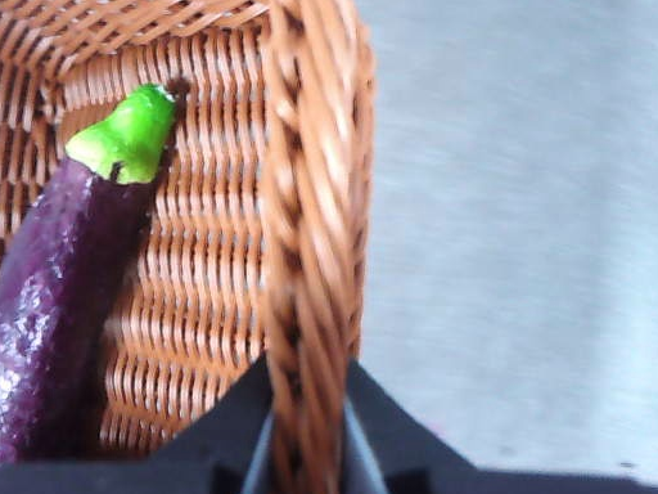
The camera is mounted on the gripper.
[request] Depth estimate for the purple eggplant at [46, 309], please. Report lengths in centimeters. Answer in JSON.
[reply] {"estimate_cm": 18.4}
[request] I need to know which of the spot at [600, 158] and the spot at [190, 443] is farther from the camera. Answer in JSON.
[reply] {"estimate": "spot at [600, 158]"}
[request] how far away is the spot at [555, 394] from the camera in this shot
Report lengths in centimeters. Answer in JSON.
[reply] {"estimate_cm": 29.0}
